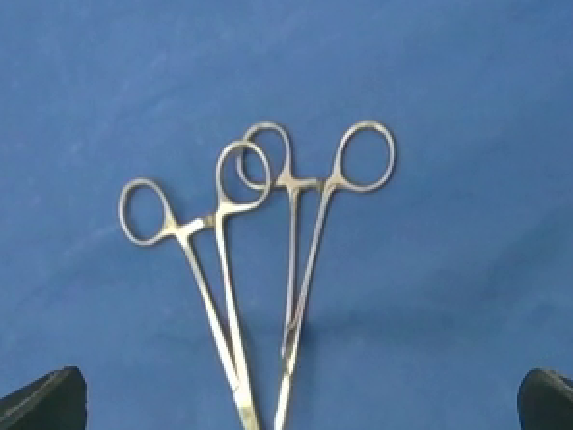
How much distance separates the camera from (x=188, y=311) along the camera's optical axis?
1.020ft

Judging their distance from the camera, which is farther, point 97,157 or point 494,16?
point 97,157

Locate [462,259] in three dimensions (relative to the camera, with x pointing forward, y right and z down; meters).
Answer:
(0.279, 0.065, 0.017)

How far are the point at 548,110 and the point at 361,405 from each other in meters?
0.129

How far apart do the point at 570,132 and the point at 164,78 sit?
0.167 meters

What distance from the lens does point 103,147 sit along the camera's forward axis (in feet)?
1.109

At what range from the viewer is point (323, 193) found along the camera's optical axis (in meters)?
0.301

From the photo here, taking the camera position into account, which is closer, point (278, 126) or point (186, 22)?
point (278, 126)

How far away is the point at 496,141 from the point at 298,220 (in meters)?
0.081

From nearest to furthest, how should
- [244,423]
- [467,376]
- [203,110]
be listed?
1. [467,376]
2. [244,423]
3. [203,110]

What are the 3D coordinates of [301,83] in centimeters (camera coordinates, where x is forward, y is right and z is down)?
(31.3, 0.6, -5.2)

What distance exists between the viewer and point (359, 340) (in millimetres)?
287

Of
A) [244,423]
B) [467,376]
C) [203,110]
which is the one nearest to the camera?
[467,376]

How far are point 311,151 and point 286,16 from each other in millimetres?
58

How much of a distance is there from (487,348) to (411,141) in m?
0.083

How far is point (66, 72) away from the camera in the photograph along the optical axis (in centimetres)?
35.0

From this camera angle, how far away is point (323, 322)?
0.292 meters

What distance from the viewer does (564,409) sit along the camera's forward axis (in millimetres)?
122

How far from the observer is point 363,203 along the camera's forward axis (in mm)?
295

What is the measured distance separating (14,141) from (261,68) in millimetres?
121

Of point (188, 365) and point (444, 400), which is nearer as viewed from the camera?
point (444, 400)

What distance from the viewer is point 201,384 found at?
0.304 m

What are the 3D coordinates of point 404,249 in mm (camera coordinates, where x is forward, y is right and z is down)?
(287, 45, 13)
